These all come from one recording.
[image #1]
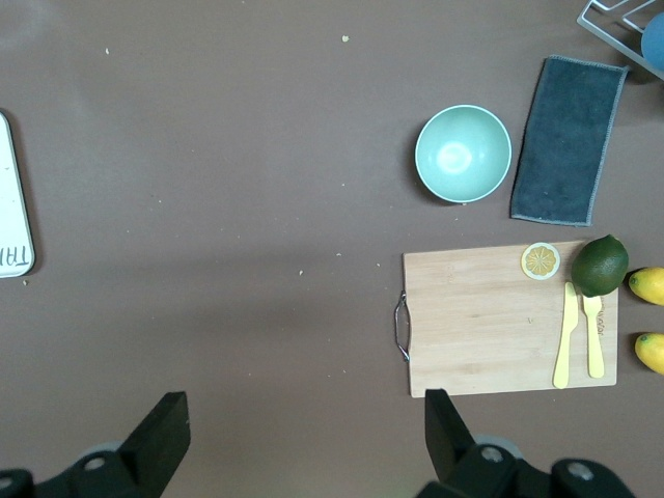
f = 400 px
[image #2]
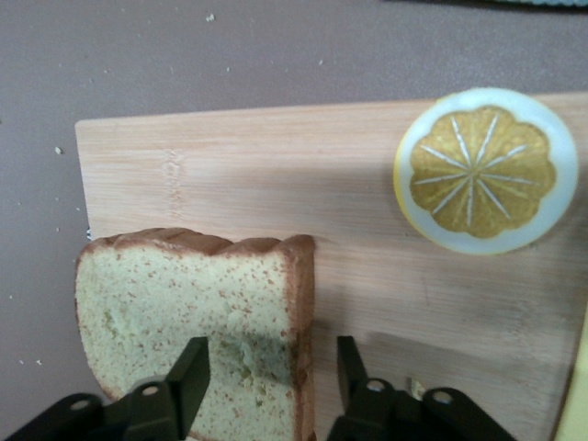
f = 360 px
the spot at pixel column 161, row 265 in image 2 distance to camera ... 0.17m
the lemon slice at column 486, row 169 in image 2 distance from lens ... 0.12m
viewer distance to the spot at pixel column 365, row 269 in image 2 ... 0.15m
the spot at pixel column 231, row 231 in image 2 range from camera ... 0.18m
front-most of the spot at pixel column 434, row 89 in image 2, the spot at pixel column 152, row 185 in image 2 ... the spot at pixel column 434, row 89 in image 2
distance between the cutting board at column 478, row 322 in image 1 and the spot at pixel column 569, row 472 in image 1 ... 0.56m
